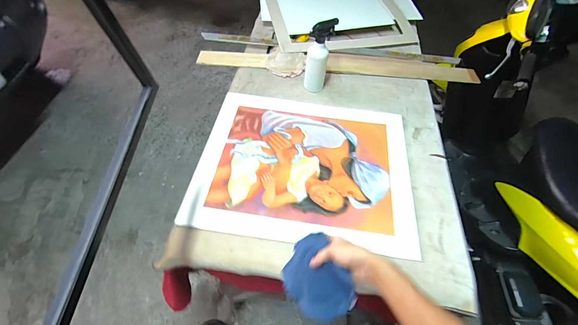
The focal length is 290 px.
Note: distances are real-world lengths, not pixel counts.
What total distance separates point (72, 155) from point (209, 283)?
120.2 cm

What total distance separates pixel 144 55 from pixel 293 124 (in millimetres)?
2120

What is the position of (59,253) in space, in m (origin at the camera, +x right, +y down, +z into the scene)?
(-1.149, 0.457, 1.435)

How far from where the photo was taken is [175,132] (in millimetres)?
1901

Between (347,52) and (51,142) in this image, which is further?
(51,142)

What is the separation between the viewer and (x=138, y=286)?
1348mm

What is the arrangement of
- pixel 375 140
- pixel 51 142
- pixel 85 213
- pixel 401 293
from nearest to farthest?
pixel 401 293, pixel 375 140, pixel 85 213, pixel 51 142

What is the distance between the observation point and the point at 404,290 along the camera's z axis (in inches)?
16.14

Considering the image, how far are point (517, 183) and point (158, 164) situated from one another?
1805 mm

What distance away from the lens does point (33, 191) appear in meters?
1.60

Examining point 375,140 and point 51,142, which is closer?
point 375,140

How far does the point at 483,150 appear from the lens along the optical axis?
1.52 meters

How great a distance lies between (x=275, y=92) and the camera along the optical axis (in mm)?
1019

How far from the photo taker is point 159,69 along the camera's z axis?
2.30m

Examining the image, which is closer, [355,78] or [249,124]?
[249,124]

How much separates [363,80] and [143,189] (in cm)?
131.3

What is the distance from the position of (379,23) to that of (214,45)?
5.403ft

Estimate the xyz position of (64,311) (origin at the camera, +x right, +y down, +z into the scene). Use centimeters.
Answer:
(-23.9, 15.9, 30.6)

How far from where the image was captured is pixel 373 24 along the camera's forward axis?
125.1 centimetres

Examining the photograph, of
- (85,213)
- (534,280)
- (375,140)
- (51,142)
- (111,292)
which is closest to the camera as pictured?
(375,140)

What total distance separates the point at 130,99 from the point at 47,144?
1.888ft

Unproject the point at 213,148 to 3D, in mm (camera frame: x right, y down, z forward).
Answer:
(-222, -42, 841)

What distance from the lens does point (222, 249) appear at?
0.68 metres
